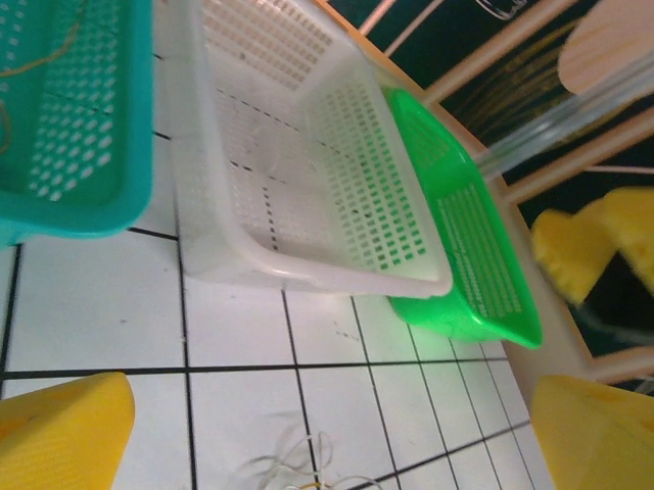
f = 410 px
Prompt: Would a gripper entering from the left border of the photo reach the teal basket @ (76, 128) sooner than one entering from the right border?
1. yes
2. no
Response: 1. yes

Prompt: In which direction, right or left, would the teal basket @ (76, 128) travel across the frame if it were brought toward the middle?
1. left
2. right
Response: 2. right

